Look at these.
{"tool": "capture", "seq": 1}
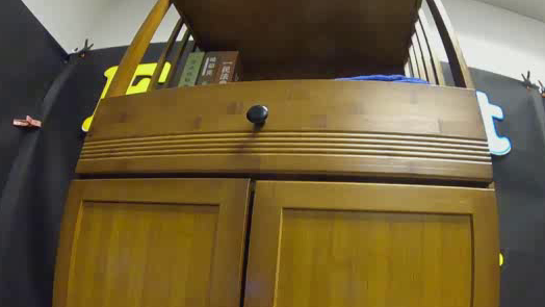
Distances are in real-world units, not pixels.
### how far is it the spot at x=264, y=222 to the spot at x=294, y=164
7.2 centimetres

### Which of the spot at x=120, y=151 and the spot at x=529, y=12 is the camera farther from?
the spot at x=529, y=12

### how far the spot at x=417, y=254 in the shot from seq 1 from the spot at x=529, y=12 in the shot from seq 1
182.2 centimetres

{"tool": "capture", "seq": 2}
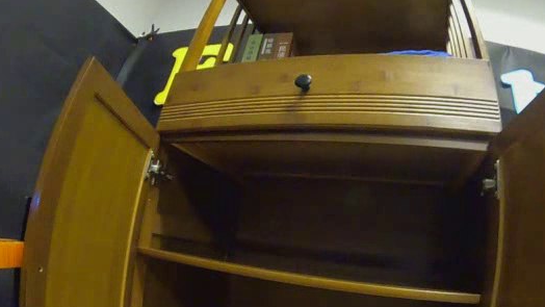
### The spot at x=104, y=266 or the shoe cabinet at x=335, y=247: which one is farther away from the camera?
the shoe cabinet at x=335, y=247

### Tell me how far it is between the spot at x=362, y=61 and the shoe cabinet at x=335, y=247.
38.4 centimetres

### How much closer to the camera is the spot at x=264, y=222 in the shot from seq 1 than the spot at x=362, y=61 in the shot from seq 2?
11.7 centimetres

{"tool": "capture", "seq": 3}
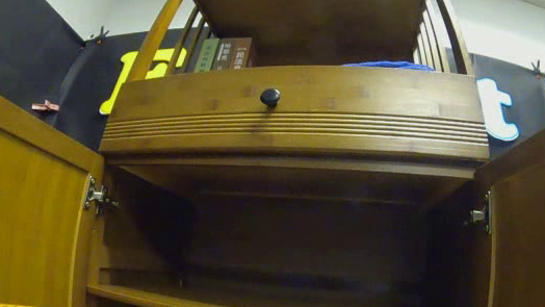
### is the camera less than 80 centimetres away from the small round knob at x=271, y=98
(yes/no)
yes

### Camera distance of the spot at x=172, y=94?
43.6 centimetres

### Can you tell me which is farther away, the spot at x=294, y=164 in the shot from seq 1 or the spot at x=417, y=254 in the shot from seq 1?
the spot at x=294, y=164 in the shot from seq 1

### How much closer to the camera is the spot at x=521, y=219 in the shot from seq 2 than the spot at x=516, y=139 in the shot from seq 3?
51.2 centimetres

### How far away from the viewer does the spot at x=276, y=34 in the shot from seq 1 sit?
70.8 centimetres

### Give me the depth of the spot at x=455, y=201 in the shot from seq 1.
29.0 centimetres

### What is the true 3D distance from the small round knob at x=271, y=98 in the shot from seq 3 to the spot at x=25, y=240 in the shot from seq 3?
32.1 centimetres

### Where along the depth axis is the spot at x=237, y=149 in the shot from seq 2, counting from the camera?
50.9 centimetres

